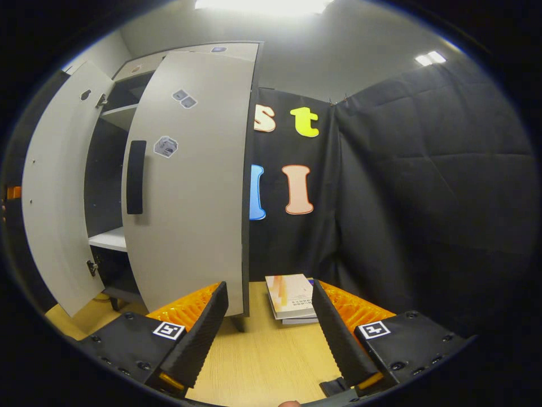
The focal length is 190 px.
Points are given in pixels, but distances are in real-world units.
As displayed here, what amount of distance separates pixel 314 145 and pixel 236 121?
30.76 inches

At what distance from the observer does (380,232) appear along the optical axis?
757mm

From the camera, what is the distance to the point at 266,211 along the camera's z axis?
898 millimetres

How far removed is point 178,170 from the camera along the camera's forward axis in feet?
1.12

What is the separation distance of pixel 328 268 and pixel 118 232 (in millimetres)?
1109

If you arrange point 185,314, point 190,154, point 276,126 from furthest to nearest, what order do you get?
1. point 276,126
2. point 190,154
3. point 185,314

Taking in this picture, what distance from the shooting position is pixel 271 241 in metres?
0.91

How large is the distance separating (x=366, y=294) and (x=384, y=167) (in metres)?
0.76

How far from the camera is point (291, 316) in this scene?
1.573ft

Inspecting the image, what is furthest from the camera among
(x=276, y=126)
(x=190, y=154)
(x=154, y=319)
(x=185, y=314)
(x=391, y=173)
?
(x=276, y=126)

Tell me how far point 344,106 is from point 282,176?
2.441 feet

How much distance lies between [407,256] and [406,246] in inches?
2.16

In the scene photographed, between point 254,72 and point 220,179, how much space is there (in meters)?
0.35

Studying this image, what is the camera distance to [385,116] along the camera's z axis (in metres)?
0.70

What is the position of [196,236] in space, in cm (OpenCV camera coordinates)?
(-16.5, 8.3, 36.8)

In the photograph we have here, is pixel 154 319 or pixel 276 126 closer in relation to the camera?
pixel 154 319

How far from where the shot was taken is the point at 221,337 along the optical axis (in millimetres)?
409

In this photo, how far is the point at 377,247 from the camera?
0.76 m

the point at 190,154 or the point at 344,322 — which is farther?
the point at 190,154

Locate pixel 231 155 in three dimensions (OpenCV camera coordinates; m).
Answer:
(-0.088, -0.122, 0.377)

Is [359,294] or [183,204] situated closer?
[183,204]

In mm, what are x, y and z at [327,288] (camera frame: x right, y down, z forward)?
(47, 78, 126)

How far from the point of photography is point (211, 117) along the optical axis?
1.148ft
